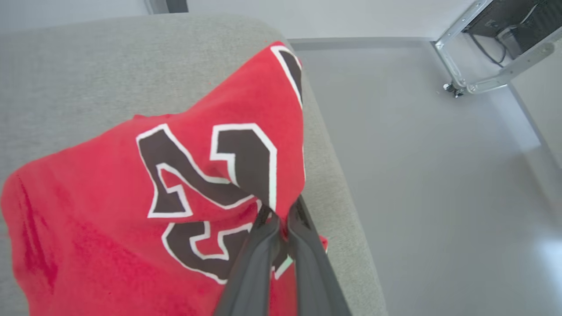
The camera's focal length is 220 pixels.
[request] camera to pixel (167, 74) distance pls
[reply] Approx. 25.3 centimeters
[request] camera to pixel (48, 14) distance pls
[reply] Approx. 38.1 centimeters
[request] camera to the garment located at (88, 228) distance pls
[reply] Approx. 15.1 centimeters
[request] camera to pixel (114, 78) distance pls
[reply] Approx. 23.9 centimeters
